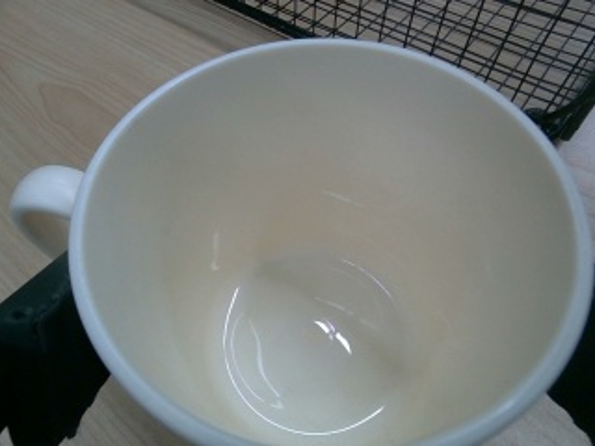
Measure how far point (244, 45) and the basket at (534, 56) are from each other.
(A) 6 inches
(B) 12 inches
(A)
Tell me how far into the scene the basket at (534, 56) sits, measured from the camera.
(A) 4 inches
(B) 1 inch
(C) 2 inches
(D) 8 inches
(D)
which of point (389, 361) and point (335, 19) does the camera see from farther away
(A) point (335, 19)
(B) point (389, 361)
(A)
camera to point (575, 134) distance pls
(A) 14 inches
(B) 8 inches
(B)
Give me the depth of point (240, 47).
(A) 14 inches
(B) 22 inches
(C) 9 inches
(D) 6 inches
(C)
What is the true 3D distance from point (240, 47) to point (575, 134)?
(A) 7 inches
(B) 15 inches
(A)
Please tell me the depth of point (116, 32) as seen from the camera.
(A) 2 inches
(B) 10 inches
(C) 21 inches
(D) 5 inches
(B)
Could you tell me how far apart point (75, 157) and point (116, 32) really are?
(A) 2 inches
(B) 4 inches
(B)
